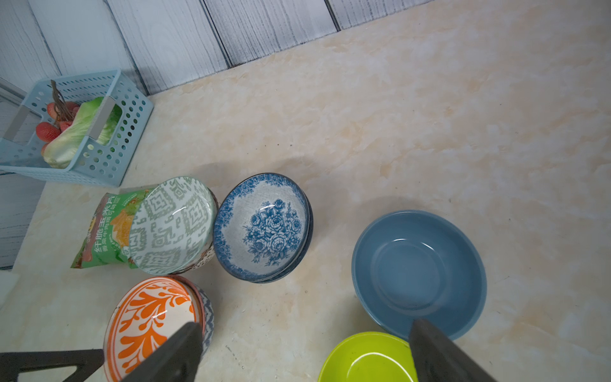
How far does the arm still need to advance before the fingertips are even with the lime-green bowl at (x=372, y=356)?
6.6 centimeters

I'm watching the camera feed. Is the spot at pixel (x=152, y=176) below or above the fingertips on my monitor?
above

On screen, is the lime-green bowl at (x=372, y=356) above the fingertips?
no

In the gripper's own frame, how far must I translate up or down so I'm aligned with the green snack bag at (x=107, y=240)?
down: 10.9 centimeters

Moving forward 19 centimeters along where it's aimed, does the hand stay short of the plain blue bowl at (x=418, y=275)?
no

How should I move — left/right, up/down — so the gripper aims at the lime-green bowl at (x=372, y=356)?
right: 6.9 centimeters / down: 14.1 centimeters

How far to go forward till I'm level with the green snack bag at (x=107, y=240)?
19.9 centimeters

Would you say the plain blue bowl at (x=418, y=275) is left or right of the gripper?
right

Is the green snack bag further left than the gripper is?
yes

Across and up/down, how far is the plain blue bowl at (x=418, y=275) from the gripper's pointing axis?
right: 12.4 centimeters / down: 8.5 centimeters

